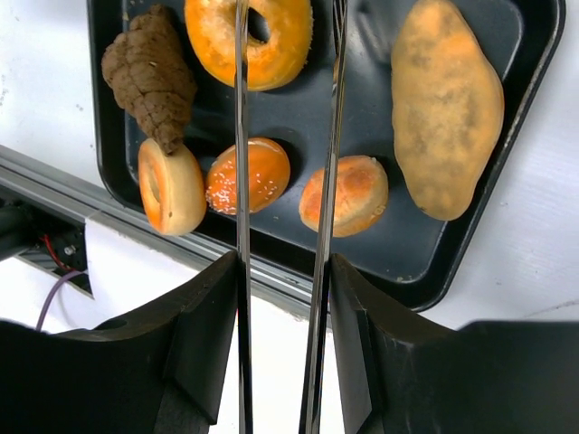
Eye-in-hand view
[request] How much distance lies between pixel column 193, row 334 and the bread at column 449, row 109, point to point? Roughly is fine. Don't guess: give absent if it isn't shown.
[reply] About 18 centimeters apart.
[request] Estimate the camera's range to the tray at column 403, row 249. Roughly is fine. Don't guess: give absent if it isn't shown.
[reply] It's 28 centimeters away.
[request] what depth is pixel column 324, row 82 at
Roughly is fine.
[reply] I'd say 26 centimeters.
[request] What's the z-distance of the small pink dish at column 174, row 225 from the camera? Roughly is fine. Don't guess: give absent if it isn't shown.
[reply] absent
